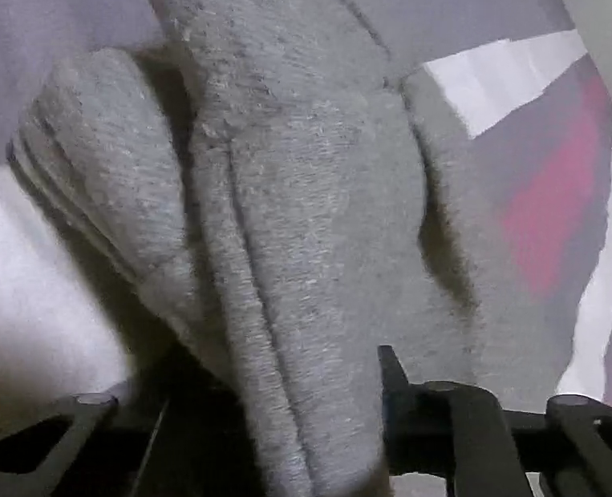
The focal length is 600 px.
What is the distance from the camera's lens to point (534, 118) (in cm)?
44.0

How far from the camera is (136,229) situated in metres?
0.088

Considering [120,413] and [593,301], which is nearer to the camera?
[120,413]

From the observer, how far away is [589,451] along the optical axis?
0.076 metres

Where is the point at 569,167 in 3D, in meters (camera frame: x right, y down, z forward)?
(0.234, -0.070, 0.493)

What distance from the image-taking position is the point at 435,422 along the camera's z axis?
0.097 m

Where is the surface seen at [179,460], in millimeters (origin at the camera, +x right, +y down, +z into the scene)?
(-18, 30, 79)

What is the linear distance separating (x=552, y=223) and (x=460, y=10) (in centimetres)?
15.5

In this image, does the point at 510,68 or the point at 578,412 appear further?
the point at 510,68

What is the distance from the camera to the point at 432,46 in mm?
297

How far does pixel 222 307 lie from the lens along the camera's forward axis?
0.090m

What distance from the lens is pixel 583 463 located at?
0.074 metres

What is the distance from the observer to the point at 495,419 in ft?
0.296

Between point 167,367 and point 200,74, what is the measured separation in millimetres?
55

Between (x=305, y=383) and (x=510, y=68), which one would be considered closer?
(x=305, y=383)

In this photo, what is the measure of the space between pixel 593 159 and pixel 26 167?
68.0cm

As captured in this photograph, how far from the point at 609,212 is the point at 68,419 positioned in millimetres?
653

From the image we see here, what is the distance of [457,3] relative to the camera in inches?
14.48

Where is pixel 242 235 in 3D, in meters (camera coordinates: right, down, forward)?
(-0.009, -0.002, 0.088)

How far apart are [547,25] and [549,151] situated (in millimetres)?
412
